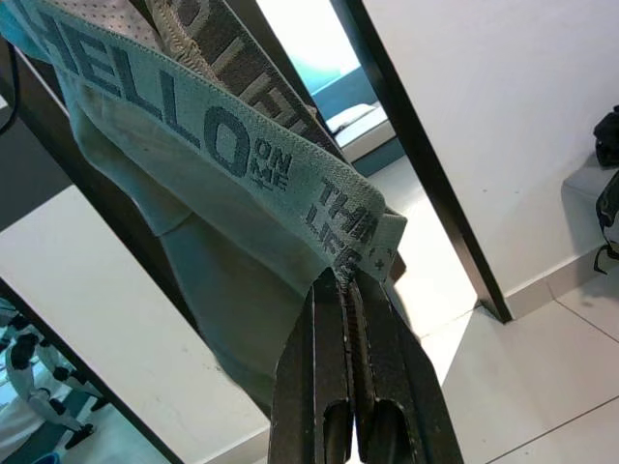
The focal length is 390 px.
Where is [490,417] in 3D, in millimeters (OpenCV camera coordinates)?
(429, 450, 909)

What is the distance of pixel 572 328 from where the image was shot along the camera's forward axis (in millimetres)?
969

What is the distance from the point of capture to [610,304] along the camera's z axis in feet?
3.14

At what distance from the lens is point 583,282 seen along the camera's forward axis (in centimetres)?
104.6

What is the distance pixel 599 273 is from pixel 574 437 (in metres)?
0.45

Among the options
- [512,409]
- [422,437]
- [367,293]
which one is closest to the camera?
[422,437]

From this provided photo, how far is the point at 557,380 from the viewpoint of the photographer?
89.3cm

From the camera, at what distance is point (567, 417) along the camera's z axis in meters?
0.83

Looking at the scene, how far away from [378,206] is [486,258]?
3.506 ft

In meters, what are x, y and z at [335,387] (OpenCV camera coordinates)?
(0.005, 0.028, 0.068)

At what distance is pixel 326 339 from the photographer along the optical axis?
78mm

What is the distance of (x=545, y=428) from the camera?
83.8cm

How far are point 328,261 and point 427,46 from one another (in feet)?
3.21

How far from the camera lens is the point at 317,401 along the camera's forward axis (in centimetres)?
6.6

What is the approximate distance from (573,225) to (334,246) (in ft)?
3.83

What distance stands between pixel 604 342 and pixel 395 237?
41.76 inches

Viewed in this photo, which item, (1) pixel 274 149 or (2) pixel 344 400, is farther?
(1) pixel 274 149

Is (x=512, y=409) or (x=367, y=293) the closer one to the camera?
(x=367, y=293)

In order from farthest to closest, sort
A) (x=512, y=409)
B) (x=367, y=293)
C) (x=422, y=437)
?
(x=512, y=409), (x=367, y=293), (x=422, y=437)

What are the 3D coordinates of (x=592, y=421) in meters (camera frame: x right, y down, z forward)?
(0.589, 0.408, 0.806)

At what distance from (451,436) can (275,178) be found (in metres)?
0.07

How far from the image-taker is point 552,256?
1.05 meters

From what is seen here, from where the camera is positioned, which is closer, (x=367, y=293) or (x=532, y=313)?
(x=367, y=293)
